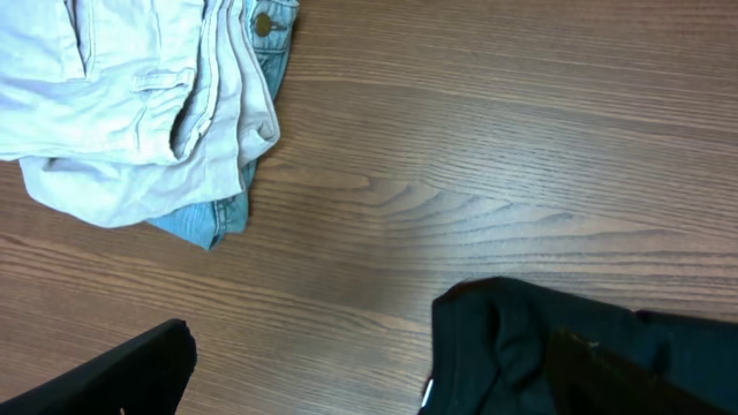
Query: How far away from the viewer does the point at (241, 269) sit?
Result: 36.2 cm
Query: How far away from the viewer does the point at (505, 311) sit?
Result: 31.7 cm
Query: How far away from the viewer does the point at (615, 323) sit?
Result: 30.8 cm
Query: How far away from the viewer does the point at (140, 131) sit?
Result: 27.6 cm
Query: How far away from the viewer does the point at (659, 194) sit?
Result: 32.7 cm
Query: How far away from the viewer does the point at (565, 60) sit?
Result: 33.6 cm
